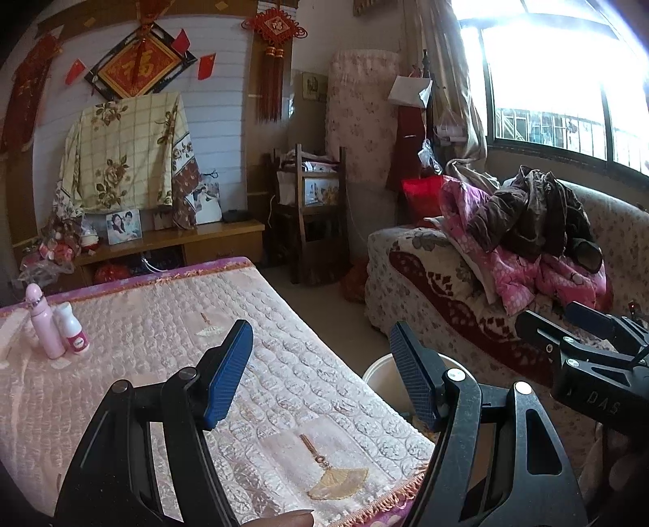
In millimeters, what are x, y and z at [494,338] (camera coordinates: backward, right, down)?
(-565, 496, 210)

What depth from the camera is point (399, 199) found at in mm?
1686

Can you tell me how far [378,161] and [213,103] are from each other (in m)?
1.271

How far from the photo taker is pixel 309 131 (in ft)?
6.032

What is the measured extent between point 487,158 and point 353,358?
1.488 meters

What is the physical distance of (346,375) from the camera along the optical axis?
14.62 inches

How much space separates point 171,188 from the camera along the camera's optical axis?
126.2 centimetres

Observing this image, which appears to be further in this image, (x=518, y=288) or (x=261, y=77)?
(x=261, y=77)

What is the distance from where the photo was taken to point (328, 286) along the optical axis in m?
1.644

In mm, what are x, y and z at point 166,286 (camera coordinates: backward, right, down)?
(-637, -456, 64)

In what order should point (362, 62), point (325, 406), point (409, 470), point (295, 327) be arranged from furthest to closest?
point (362, 62) → point (295, 327) → point (325, 406) → point (409, 470)

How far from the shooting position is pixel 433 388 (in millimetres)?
68

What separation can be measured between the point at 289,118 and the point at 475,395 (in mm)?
2070

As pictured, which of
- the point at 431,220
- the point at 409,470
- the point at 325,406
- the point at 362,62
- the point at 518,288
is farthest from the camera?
the point at 362,62

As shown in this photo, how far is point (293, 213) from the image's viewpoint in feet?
5.089

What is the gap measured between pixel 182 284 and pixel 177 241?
835 mm

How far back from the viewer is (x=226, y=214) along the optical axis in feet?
5.512

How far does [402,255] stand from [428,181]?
410 millimetres

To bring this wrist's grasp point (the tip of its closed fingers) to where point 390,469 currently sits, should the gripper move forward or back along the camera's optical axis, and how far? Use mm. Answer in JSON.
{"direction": "forward", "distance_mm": 81}

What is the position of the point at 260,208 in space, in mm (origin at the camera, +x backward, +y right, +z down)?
(-1829, -457, -427)

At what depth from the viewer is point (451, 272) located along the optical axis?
0.749m

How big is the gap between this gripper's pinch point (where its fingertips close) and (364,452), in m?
0.228

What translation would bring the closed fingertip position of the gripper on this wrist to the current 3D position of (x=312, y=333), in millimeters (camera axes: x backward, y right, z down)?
(-355, -16, 100)

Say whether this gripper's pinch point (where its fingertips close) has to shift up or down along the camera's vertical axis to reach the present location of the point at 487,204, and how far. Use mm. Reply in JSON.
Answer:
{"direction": "up", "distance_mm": 242}

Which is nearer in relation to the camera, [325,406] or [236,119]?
[325,406]

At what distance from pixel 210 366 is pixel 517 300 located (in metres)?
0.788
